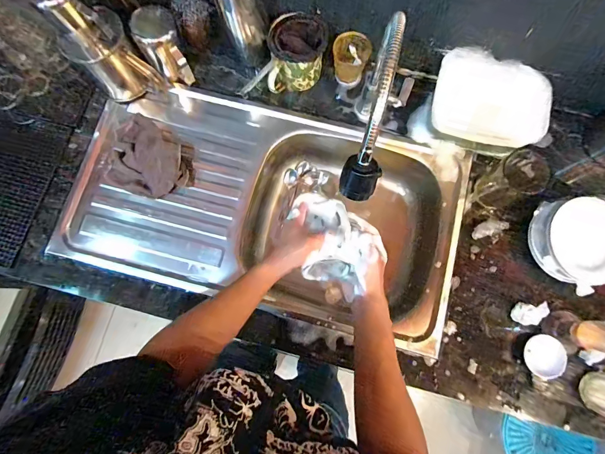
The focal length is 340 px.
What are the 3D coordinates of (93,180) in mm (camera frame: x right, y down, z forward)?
(-415, -91, 671)

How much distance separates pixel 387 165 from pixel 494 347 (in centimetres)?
41.7

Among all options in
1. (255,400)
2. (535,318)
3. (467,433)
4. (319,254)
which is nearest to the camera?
(255,400)

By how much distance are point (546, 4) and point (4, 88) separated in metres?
0.99

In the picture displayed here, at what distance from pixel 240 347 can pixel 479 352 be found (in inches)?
16.60

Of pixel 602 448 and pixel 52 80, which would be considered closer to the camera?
pixel 52 80

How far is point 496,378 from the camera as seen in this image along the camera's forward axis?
593 mm

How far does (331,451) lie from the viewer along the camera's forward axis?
1.257ft

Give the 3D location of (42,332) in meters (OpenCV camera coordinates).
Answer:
(-0.933, 0.379, 1.216)

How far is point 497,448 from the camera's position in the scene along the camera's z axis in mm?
1349

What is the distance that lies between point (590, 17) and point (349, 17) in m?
0.39

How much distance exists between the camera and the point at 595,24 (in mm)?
553

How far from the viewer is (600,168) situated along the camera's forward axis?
0.68 meters

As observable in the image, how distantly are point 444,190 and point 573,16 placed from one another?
33.7cm

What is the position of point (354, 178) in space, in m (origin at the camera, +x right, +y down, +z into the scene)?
(0.068, -0.064, 0.443)

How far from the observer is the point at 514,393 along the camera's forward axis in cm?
58.5

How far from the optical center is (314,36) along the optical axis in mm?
658

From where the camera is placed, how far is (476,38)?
60.4 cm

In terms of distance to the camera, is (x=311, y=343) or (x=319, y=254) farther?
(x=311, y=343)

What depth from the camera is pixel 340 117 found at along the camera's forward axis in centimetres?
70.5

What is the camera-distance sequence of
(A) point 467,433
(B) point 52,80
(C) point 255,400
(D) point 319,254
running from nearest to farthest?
(C) point 255,400 < (D) point 319,254 < (B) point 52,80 < (A) point 467,433

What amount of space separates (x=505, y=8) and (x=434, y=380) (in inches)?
25.36

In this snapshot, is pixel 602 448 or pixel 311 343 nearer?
pixel 311 343
